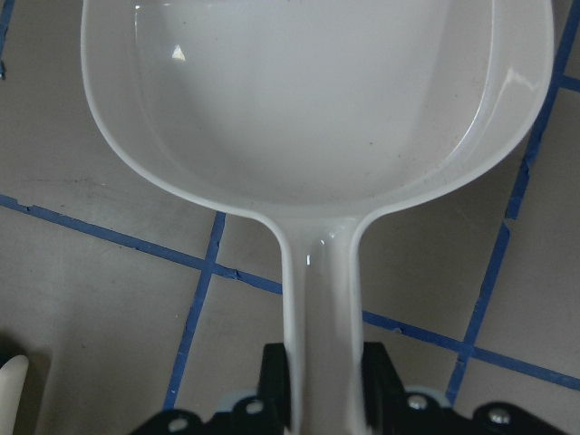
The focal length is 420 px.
The point at (507, 381) is more remote from the camera than the point at (248, 195) by 14.4 cm.
In this photo, of the point at (33, 198) and the point at (100, 81), the one closer to the camera is the point at (100, 81).
From the viewpoint of this photo, the point at (466, 62) is 21.8 cm away.
The camera is separated from the point at (125, 38) by 22.3 cm.
